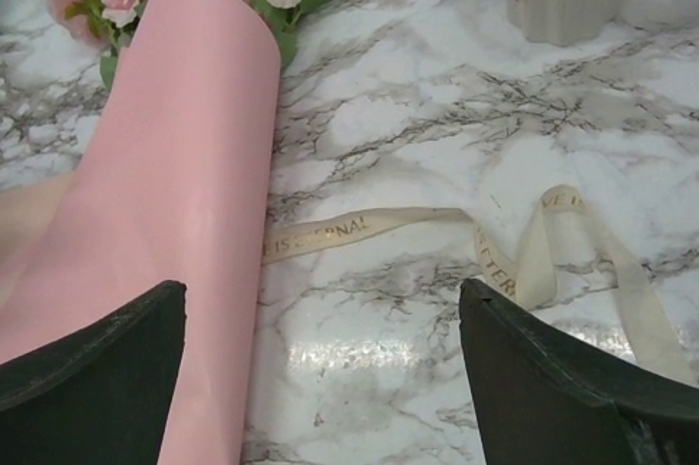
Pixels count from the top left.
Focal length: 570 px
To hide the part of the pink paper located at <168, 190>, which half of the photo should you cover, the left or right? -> Left.
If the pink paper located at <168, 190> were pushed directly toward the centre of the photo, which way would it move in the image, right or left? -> Right.
